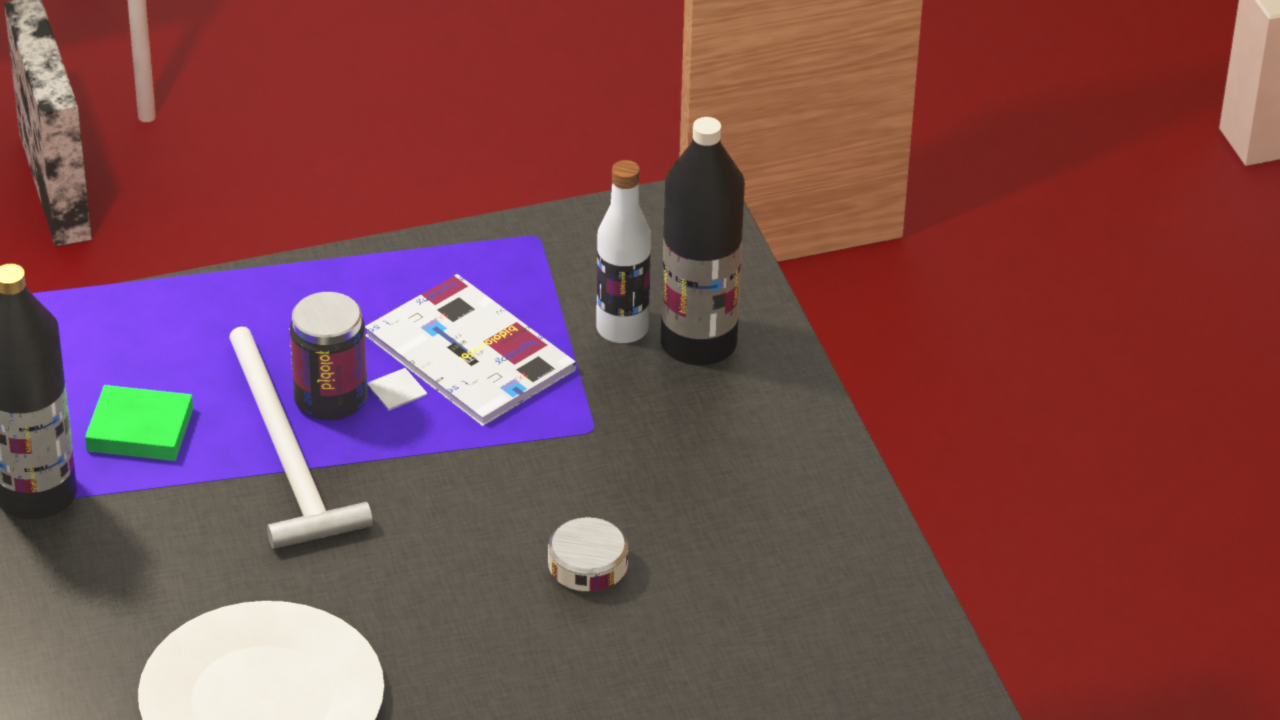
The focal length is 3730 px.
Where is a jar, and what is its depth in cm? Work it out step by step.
Pixel: (328, 356)
Edges: (325, 292), (331, 419)
Span in pixels = sqrt((331 - 325)^2 + (419 - 292)^2) = 127 px
Physical span: about 14.3 cm
Distance = focal length * physical span / span in pixels = 3730 * 14.3 / 127 = 420.0 cm
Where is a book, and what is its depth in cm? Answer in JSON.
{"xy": [470, 349], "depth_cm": 422.7}
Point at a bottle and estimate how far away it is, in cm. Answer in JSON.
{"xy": [32, 406], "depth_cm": 392.2}
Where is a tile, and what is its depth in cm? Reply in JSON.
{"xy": [396, 389], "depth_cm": 419.0}
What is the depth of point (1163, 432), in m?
5.475
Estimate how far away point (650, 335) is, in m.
4.273
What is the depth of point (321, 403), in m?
4.131
